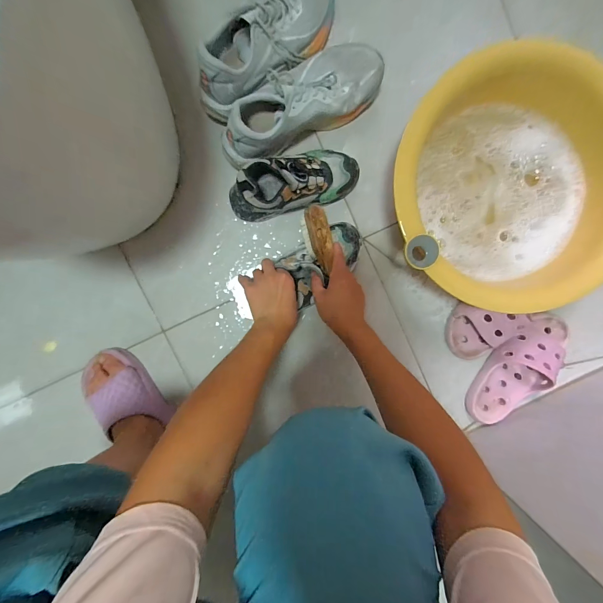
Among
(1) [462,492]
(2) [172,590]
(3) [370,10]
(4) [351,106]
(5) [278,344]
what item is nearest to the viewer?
(2) [172,590]

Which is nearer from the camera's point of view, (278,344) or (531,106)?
(278,344)

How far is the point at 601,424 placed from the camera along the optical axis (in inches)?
18.93

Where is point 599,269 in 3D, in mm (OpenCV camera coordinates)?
(428, -45, 436)

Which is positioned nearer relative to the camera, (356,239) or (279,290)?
(279,290)

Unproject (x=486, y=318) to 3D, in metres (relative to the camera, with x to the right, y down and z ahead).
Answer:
(0.326, 0.031, 0.534)

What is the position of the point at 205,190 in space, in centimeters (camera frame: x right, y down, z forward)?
(-17.1, -19.7, 53.9)

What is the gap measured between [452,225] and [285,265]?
284 millimetres

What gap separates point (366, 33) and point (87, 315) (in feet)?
2.343

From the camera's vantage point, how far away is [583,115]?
1.459 ft

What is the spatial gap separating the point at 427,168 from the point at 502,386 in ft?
1.394

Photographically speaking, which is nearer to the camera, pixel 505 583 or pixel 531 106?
pixel 505 583

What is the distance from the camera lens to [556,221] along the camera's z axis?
49.8 cm

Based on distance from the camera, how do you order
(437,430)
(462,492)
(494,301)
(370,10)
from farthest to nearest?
(370,10)
(494,301)
(437,430)
(462,492)

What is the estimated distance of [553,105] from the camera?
449mm

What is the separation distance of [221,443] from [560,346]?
607mm

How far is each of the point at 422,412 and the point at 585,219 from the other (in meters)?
0.430

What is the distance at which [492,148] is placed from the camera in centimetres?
49.8

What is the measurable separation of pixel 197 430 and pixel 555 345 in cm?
61.1

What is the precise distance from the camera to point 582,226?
48.1cm

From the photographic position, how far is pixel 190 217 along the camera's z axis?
21.40 inches

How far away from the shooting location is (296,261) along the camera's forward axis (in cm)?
49.8

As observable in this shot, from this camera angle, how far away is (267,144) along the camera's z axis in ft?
1.521
